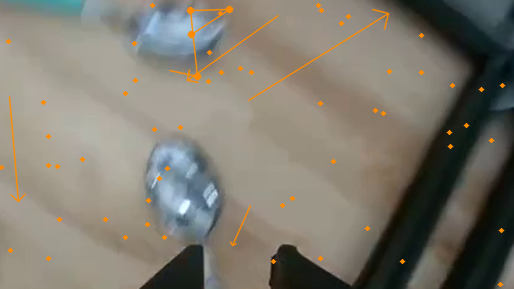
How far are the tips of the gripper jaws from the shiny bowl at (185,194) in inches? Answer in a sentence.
That's about 5.0 inches.

